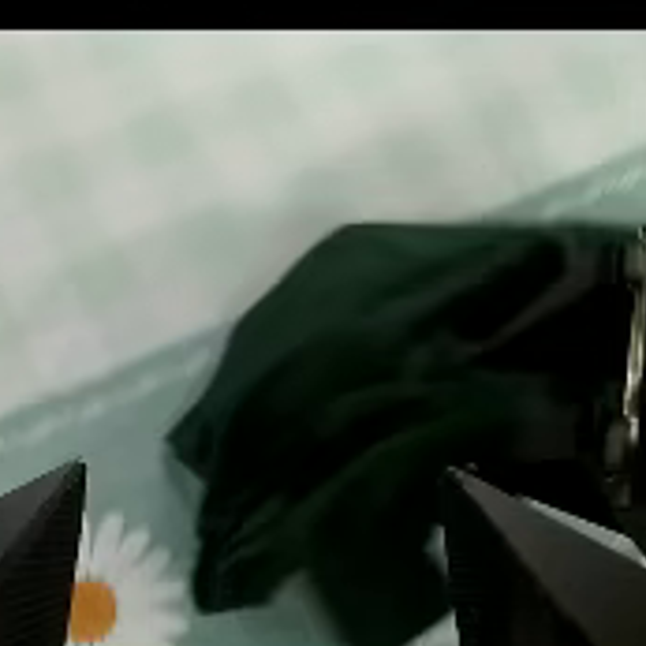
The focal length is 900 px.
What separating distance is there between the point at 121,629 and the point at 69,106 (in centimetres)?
33.3

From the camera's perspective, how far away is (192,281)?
574mm

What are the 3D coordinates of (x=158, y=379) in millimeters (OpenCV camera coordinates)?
(-103, 35, 555)

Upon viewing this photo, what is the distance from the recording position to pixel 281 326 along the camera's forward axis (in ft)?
1.842

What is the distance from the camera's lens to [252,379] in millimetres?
550

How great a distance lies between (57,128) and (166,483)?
0.240 metres

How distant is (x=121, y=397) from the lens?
0.548 metres

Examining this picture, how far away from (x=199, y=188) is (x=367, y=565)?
10.36 inches

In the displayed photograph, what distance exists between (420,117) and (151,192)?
7.73 inches

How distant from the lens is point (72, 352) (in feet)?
1.795

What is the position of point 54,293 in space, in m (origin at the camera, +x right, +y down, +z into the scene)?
(-0.168, -0.019, 0.553)

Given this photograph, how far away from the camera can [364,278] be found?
57.1 centimetres

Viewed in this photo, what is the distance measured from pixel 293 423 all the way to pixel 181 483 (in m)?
0.079

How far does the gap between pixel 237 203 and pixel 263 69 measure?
0.101 metres

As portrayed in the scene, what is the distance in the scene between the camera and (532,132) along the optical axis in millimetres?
654

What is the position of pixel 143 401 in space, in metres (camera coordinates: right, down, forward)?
(-0.111, 0.049, 0.550)

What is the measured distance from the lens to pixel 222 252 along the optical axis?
22.95 inches

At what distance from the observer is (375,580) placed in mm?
529
